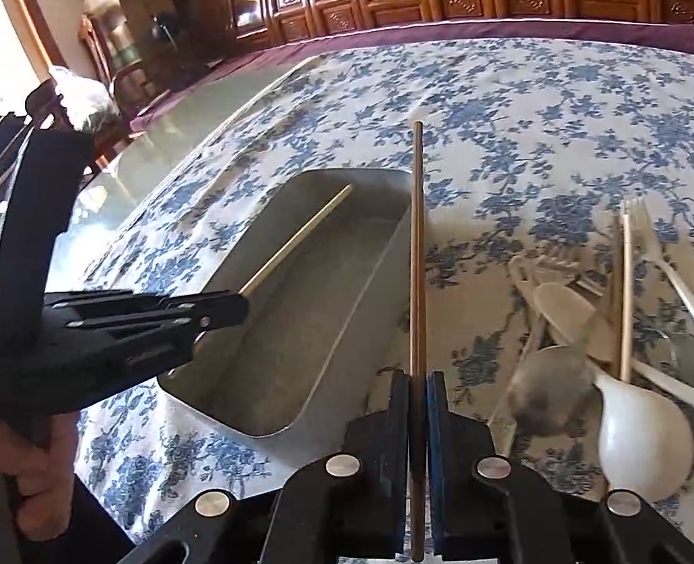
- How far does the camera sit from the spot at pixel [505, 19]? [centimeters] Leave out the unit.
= 98.6
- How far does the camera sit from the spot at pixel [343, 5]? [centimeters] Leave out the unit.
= 131.2
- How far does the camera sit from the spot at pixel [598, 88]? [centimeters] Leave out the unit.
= 39.8
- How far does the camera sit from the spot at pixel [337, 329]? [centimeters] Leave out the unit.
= 28.8
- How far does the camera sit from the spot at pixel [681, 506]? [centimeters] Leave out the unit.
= 13.3
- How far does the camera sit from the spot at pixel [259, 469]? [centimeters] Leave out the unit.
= 23.6
